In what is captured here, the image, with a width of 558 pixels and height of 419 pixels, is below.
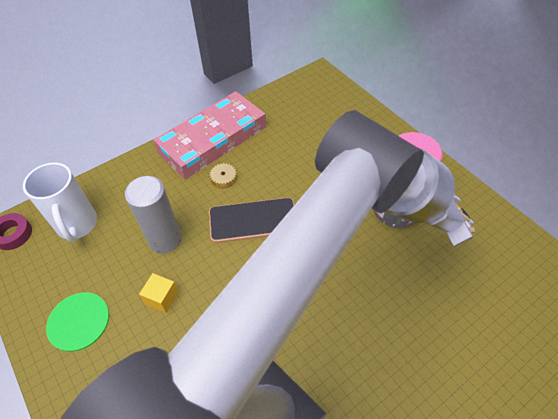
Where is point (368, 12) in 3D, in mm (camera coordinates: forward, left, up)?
(2423, -488, 1070)

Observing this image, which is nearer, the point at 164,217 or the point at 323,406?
the point at 323,406

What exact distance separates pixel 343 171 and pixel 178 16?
2404 mm

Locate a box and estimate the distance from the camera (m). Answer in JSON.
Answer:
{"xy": [210, 134], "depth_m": 0.802}

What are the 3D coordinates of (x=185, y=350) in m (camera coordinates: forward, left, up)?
(0.233, 0.049, -0.074)

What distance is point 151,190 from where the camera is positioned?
606mm

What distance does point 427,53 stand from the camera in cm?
220.9

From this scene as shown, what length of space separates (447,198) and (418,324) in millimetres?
251

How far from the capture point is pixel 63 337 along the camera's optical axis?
2.043 feet

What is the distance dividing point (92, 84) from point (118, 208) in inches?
63.04

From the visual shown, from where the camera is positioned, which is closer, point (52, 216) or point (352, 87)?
point (52, 216)

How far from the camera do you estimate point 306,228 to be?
296 millimetres

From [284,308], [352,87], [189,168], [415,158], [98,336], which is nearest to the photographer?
[284,308]

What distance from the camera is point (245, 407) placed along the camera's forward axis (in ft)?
0.93

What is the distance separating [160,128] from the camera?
193.6cm

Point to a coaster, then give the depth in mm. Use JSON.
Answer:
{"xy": [77, 322], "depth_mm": 635}

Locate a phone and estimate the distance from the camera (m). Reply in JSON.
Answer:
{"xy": [247, 219], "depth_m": 0.728}

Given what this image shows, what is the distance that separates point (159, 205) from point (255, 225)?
170 mm

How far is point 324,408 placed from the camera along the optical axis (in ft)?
1.86

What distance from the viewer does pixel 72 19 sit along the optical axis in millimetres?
2430
